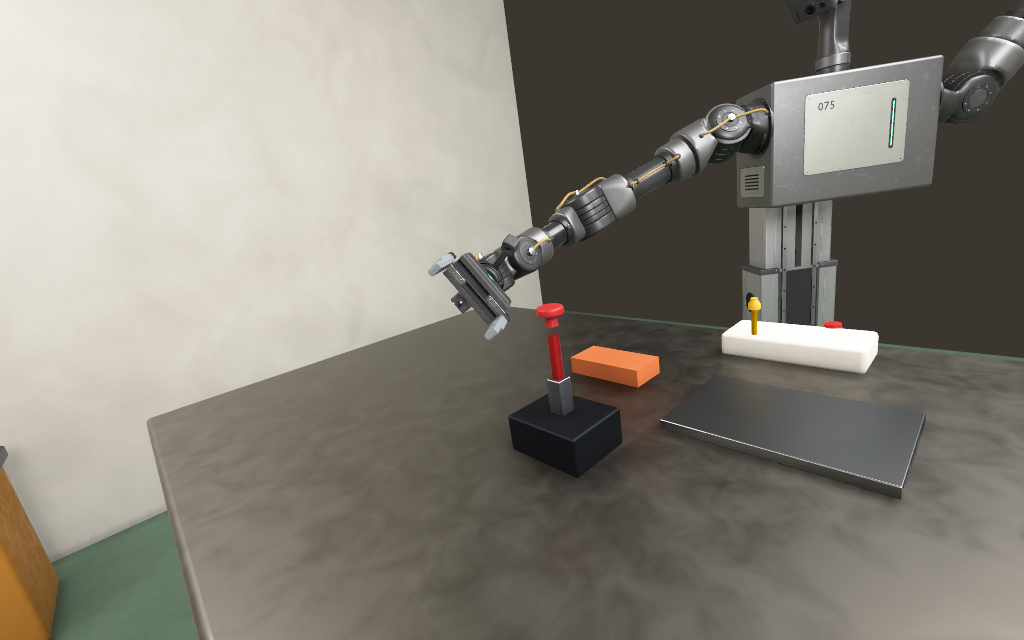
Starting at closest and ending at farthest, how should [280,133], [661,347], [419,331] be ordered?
1. [661,347]
2. [419,331]
3. [280,133]

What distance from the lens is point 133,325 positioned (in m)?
1.981

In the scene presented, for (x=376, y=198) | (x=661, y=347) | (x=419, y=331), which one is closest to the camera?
(x=661, y=347)

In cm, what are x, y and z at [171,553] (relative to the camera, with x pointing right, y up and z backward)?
(-141.1, -96.8, -181.9)

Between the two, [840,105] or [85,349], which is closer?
[840,105]

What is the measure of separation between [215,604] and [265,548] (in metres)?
0.072

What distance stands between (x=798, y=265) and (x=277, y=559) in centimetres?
137.1

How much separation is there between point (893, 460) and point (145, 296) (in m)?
2.594

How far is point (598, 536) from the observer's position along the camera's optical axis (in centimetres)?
44.7

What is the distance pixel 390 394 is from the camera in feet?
2.929

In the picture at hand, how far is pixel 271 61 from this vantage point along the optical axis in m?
2.247

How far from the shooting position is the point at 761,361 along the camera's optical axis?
79.0 centimetres

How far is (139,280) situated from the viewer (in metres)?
1.980

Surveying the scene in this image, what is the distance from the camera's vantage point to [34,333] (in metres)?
1.777

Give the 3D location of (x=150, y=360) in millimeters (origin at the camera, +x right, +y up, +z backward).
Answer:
(-1675, -188, -2033)

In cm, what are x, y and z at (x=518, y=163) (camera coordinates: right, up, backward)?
(5.1, 122.7, -344.1)

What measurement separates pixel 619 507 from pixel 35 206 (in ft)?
8.096

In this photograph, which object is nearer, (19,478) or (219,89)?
(19,478)

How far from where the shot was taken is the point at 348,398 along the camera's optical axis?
0.905 m

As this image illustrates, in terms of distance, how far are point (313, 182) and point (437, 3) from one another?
1.485 meters

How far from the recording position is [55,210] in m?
1.784

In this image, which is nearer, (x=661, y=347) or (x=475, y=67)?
(x=661, y=347)

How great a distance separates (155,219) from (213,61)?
803 millimetres
